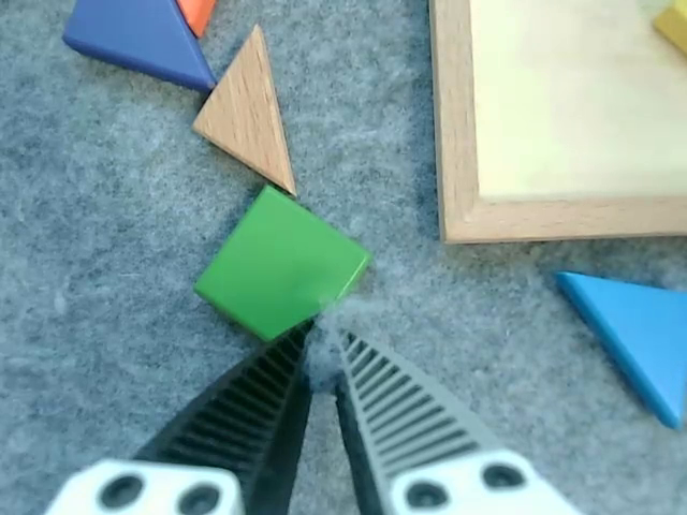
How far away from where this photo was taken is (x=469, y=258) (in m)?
0.136

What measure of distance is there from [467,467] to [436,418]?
0.040 feet

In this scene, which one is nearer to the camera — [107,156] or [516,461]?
[516,461]

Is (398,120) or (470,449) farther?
(398,120)

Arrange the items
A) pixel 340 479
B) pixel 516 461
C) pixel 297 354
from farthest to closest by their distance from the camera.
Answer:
pixel 340 479 → pixel 297 354 → pixel 516 461

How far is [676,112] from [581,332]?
0.217 feet

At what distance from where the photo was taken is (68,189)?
0.475ft

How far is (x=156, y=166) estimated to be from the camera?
5.67 inches

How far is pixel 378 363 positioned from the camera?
10.0 centimetres

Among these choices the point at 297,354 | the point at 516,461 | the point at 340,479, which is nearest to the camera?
the point at 516,461

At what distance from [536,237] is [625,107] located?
4.6 cm

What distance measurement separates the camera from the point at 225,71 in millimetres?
146

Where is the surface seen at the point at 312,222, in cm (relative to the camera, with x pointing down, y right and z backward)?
(-0.9, -0.8, -13.0)

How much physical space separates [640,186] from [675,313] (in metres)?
0.035

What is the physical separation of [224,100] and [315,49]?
0.104 ft

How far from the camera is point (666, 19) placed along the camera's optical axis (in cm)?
13.2

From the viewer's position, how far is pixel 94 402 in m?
0.139

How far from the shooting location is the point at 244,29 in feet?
0.480

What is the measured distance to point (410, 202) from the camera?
0.454ft

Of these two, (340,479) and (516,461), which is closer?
(516,461)

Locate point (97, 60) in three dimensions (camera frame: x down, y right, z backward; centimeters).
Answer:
(-6.0, -7.5, -14.8)

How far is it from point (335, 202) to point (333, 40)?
0.159 ft

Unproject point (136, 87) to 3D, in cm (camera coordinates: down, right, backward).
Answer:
(-5.1, -6.2, -14.7)
